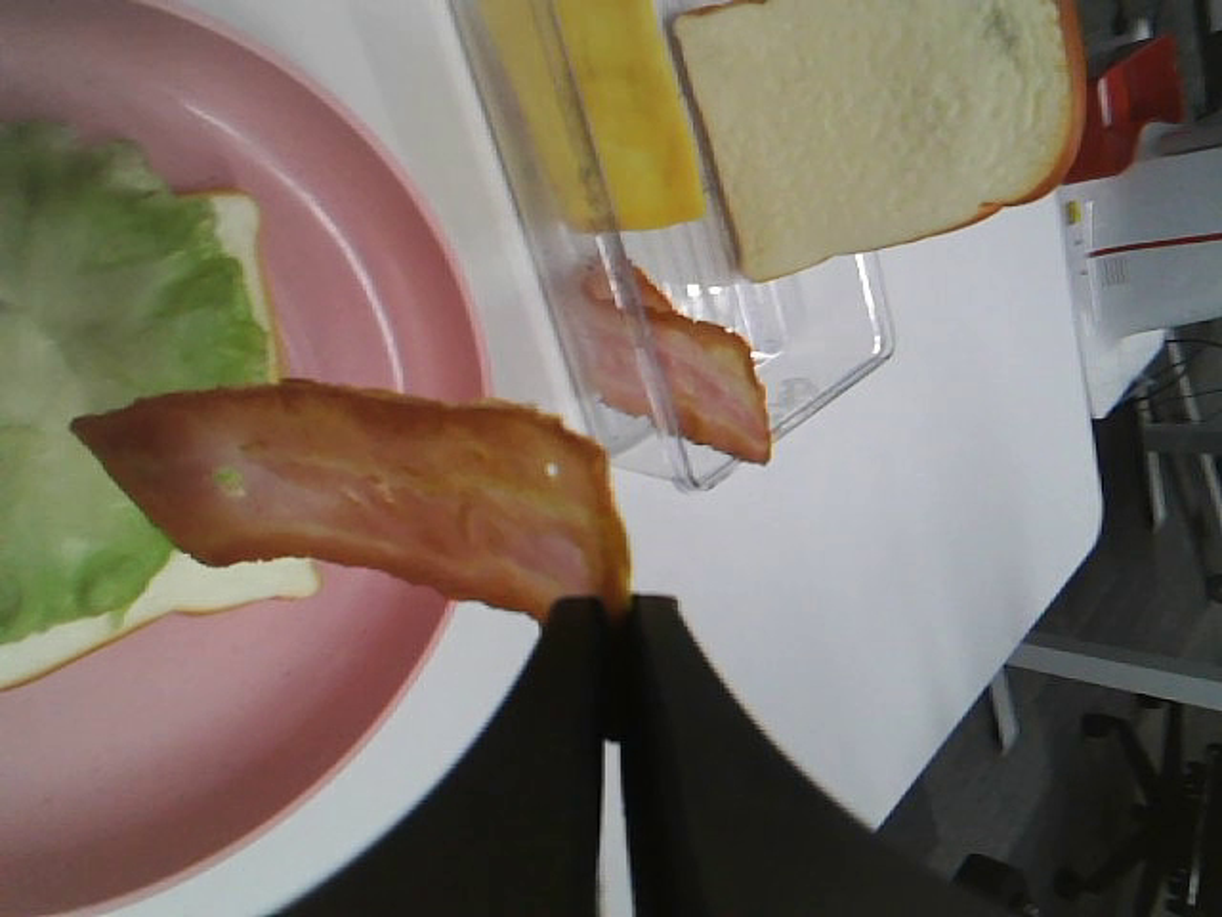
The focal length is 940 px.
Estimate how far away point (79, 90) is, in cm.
23.2
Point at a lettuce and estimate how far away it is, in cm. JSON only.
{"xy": [125, 304], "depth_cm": 21.8}
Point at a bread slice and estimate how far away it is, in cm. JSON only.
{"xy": [871, 125], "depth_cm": 33.9}
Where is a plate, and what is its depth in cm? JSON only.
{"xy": [155, 753], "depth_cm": 24.6}
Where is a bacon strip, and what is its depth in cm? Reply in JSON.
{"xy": [718, 396], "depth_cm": 28.3}
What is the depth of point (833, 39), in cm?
33.5
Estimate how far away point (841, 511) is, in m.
0.462
